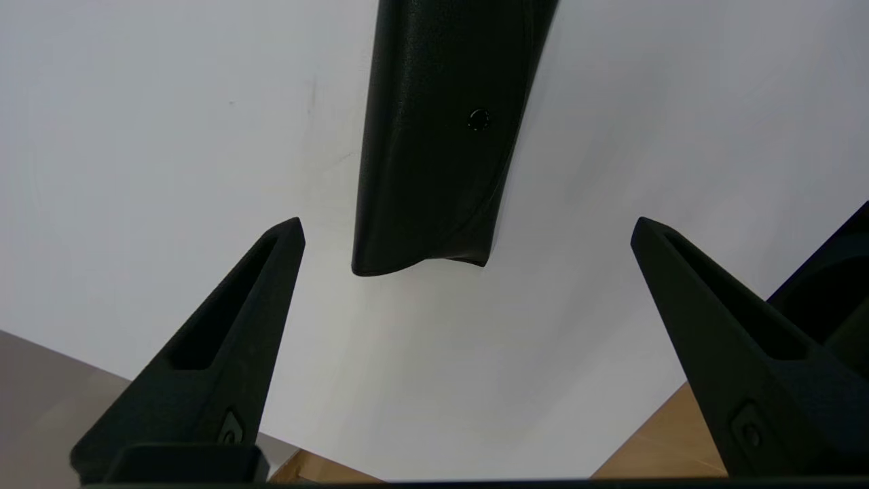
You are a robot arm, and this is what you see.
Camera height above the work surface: 215 millimeters
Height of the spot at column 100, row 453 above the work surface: 183 millimeters
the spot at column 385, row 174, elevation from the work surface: 40 millimeters
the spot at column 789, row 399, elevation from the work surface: 158 millimeters
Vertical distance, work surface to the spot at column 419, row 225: 38 millimeters
